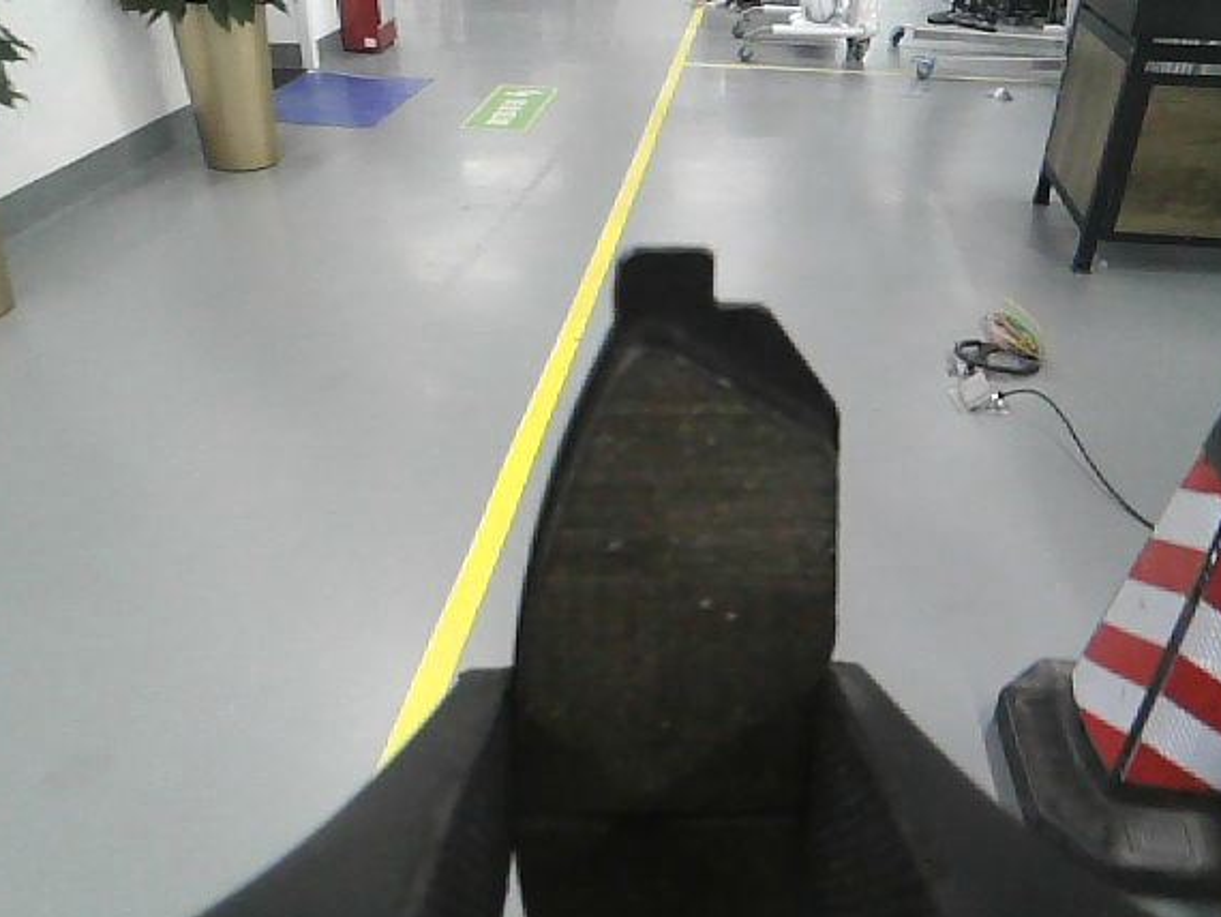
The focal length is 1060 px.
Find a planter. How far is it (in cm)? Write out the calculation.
Pixel: (236, 73)
Endpoints: (191, 94), (271, 80)
Apparent span = √((271 − 191)² + (94 − 80)²) = 81 px
Actual span ≈ 25.5 cm
Distance = focal length × actual span / apparent span = 1060 × 25.5 / 81 = 333.7 cm
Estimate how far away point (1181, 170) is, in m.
2.881
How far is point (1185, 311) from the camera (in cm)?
282.2
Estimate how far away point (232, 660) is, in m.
1.587
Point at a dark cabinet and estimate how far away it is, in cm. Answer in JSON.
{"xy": [1209, 110], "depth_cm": 278.5}
